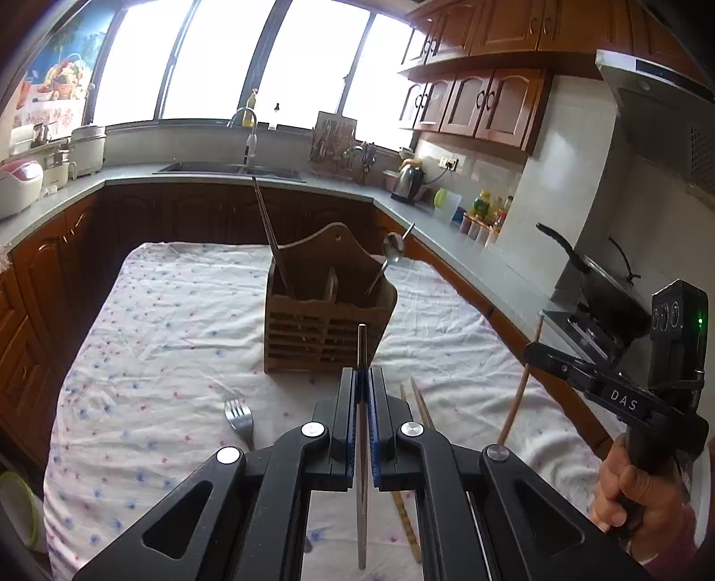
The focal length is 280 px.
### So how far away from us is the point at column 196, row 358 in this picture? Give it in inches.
12.3

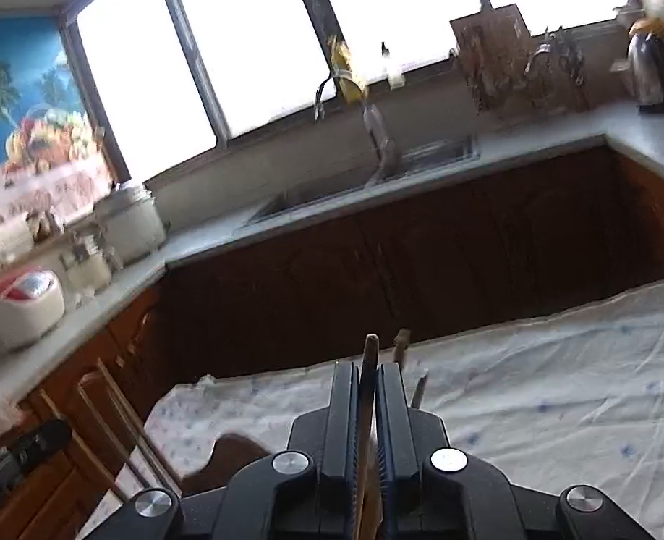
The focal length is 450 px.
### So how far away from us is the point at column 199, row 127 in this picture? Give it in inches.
80.3

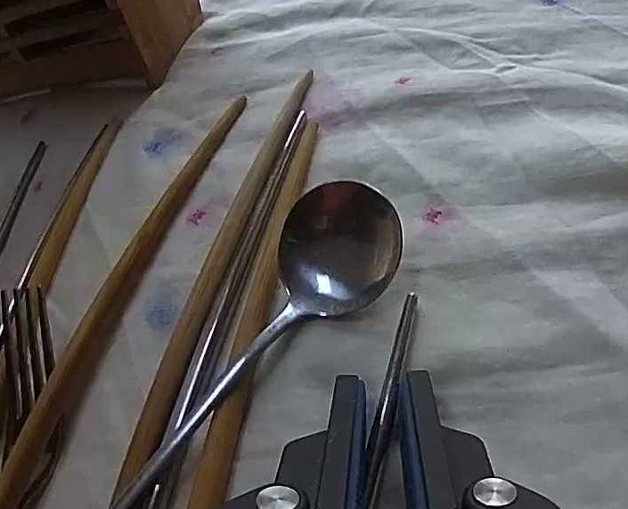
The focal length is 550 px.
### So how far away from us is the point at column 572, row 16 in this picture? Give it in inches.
7.6

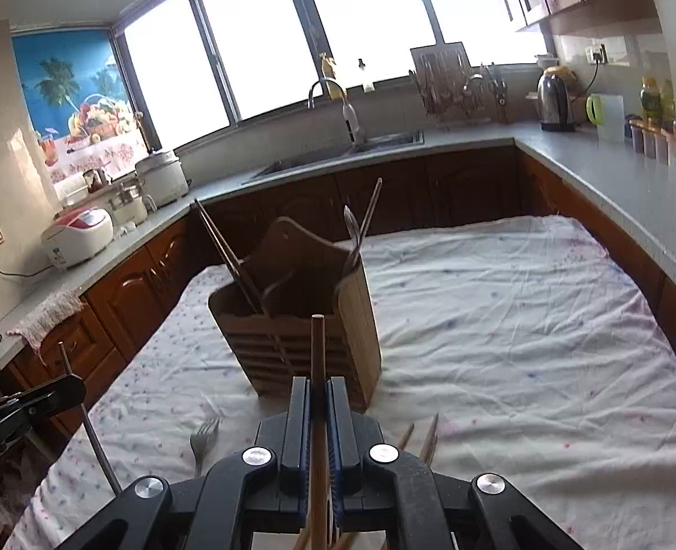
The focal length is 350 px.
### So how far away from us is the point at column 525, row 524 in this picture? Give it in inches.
2.1

